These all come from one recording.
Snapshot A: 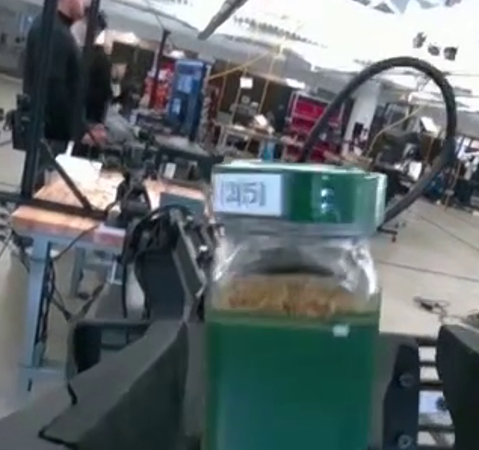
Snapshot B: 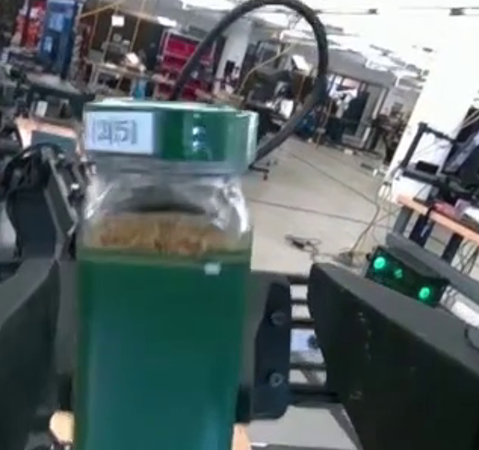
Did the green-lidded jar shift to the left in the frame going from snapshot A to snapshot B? yes
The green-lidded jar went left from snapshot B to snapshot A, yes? no
